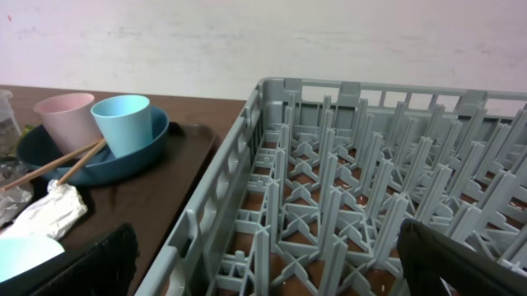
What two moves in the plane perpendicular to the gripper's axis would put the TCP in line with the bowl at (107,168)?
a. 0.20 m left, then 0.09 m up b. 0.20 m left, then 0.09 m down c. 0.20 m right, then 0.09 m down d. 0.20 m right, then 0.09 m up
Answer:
b
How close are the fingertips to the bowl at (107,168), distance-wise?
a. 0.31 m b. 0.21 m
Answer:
a
